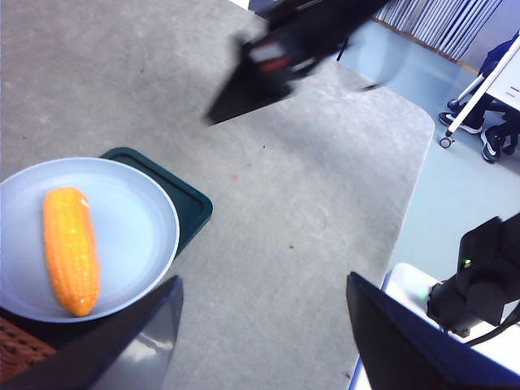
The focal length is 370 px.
**Question:** The plate at pixel <137, 211> sits on which side of the fingers, left or right? Answer in JSON.
**Answer:** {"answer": "left"}

**Question:** Looking down the gripper's axis, how far ahead of the tips is the plate at pixel <137, 211> in cm? Answer in JSON.
**Answer:** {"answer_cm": 32}

